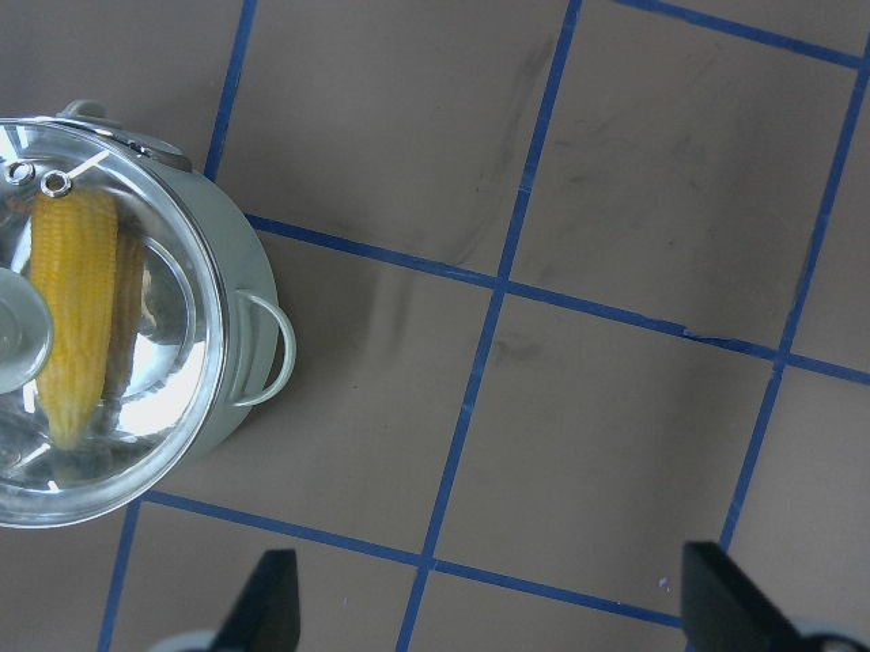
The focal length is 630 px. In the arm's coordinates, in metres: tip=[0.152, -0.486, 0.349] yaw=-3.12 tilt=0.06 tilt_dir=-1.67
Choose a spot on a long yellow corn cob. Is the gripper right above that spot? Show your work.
Long yellow corn cob: pixel (74, 231)
Spot straight below the gripper: (452, 381)
Offset right in the image ~ -0.246 m
Offset up in the image ~ 0.116 m
Image right, in the arm's axes = (cos(yaw), sin(yaw)) = (cos(-3.12), sin(-3.12)) = (-1.000, -0.022)
Image up, in the arm's axes = (-sin(yaw), cos(yaw)) = (0.022, -1.000)
Move = offset right * image right + offset up * image up = -0.246 * (-1.000, -0.022) + 0.116 * (0.022, -1.000) = (0.249, -0.111) m
Goal = tip + move = (0.152, -0.486) + (0.249, -0.111) = (0.401, -0.597) m
Distance to move = sqrt(0.249**2 + (-0.111)**2) = 0.273 m
Lined up (within 0.02 m)? 0.273 >= 0.02, so no
